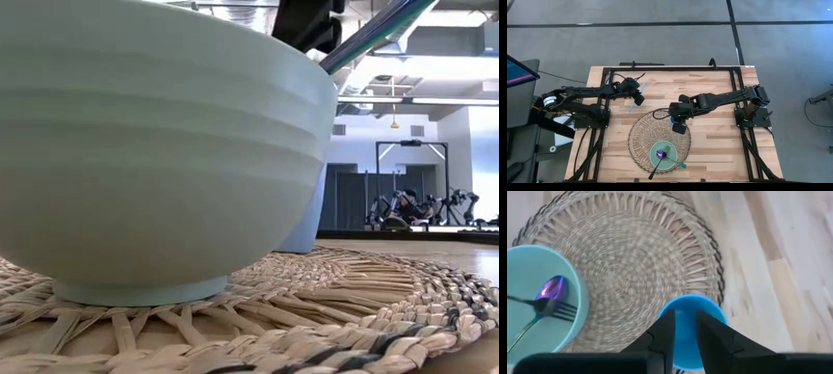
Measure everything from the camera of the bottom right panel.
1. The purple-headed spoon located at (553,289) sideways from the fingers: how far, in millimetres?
Left by 184 mm.
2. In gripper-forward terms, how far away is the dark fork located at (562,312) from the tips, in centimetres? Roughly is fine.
14 cm.
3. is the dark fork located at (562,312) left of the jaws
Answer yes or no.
Yes.
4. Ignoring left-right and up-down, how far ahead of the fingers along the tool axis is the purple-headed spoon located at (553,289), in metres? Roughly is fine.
0.15 m.
